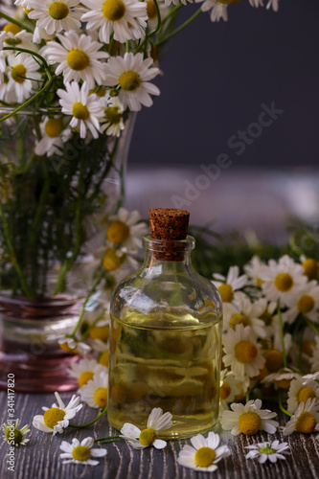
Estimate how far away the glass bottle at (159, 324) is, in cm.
51.0
